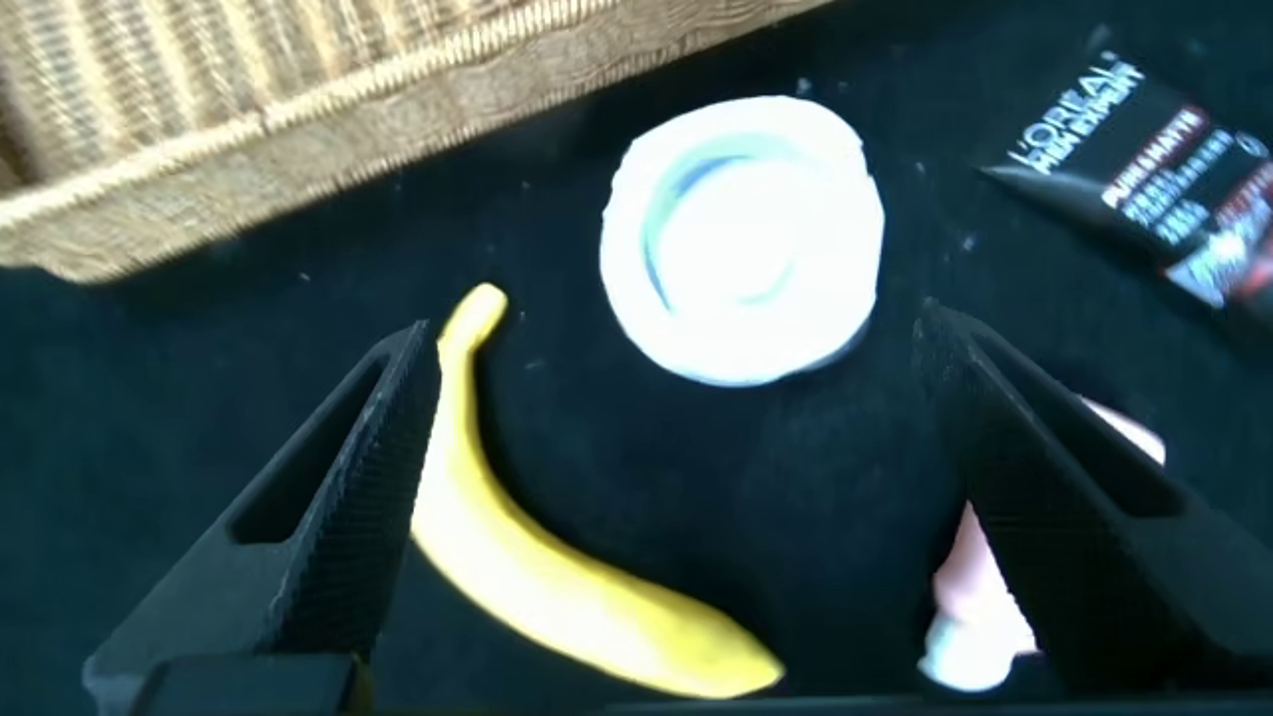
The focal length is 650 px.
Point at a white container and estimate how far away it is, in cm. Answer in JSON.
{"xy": [744, 211], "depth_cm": 23.0}
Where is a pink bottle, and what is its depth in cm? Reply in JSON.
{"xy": [979, 633], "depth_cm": 23.4}
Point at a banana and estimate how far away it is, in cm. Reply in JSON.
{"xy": [593, 613], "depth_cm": 22.8}
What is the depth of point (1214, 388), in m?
0.26
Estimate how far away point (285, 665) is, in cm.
6.0
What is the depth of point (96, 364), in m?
0.26
